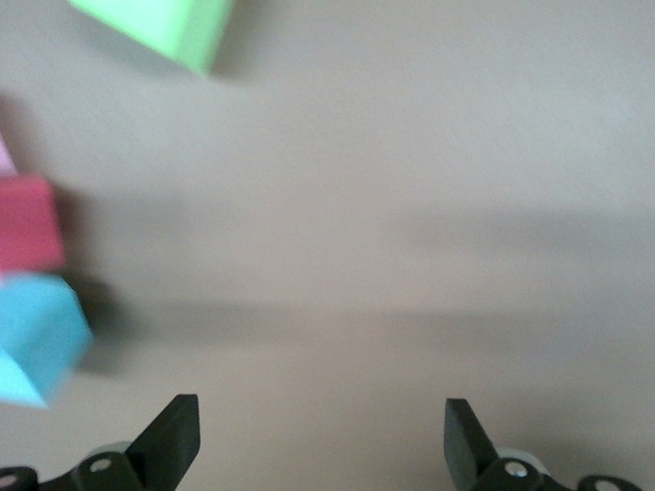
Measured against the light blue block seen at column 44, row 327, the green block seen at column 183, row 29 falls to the right in the image.
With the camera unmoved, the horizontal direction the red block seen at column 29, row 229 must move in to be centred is right.
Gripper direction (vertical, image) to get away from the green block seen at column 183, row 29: down.
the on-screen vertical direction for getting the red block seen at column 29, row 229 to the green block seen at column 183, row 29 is up
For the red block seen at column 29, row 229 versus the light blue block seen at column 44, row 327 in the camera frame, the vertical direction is up.
